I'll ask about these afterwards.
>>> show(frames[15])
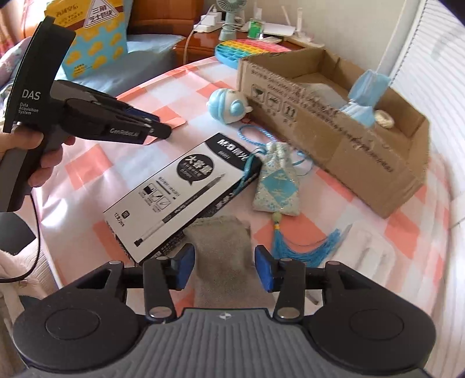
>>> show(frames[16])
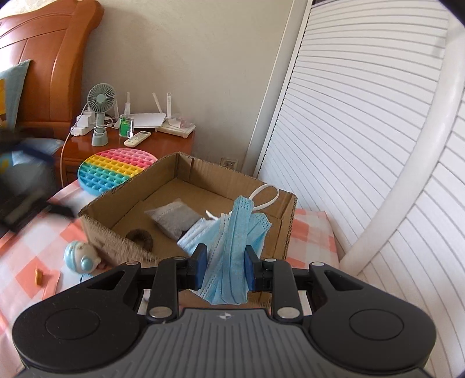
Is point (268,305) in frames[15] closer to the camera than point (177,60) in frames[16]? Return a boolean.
True

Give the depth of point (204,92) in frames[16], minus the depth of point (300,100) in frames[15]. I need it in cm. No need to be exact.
66cm.

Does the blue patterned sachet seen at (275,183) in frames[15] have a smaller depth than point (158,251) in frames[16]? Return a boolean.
True

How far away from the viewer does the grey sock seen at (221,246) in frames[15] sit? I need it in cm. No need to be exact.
About 14cm.

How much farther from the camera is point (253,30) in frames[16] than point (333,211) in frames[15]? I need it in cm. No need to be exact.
49cm.

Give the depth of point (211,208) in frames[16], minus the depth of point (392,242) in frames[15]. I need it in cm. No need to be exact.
21cm.

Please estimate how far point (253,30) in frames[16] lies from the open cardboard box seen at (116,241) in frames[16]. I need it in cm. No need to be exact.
About 94cm.

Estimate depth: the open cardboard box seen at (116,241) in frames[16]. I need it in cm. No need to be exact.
About 22cm.

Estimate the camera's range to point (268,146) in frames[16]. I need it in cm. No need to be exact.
About 96cm.

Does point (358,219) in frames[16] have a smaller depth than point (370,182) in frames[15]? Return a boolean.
False

